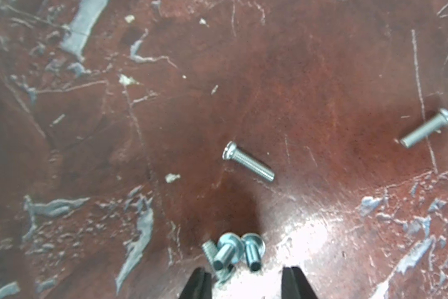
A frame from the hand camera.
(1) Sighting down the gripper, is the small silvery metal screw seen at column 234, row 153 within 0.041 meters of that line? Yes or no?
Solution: Yes
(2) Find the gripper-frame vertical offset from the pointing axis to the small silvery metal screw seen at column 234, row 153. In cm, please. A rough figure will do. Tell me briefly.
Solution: The gripper should go 3 centimeters up.
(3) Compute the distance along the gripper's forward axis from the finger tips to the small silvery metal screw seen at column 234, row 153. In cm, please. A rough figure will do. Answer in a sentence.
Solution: The small silvery metal screw seen at column 234, row 153 lies ahead of the gripper tips, along the gripper axis, by 3 centimeters.
